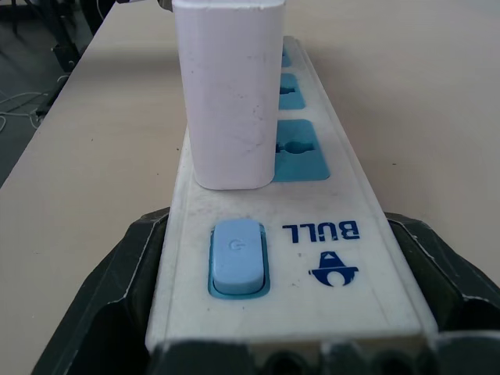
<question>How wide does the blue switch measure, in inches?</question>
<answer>0.4 in</answer>
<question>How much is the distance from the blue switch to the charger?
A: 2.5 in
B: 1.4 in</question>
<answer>B: 1.4 in</answer>
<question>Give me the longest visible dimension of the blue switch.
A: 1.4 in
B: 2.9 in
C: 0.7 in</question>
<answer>C: 0.7 in</answer>
